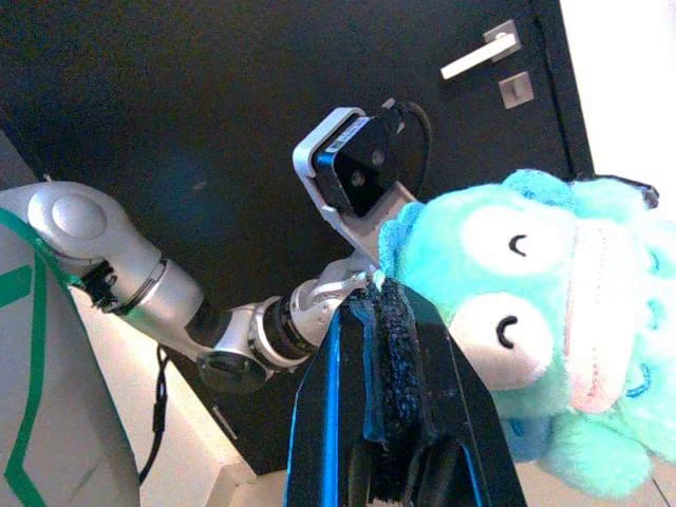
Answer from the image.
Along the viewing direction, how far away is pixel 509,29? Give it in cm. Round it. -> Approx. 69 cm
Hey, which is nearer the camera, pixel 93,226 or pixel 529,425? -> Pixel 529,425
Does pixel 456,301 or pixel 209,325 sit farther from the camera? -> Pixel 209,325
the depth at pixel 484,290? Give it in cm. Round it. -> Approx. 11 cm
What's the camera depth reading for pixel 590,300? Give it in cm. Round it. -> Approx. 11 cm
